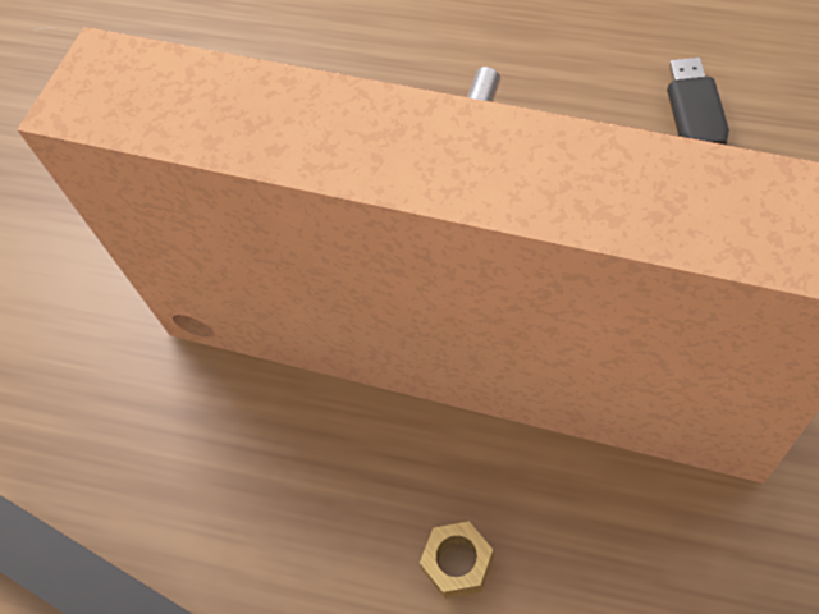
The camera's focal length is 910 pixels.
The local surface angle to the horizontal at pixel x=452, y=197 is 0°.
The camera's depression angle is 60°.
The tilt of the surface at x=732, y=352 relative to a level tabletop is 90°.
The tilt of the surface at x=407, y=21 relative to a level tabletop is 0°.
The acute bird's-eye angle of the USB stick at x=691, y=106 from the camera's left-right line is 87°.
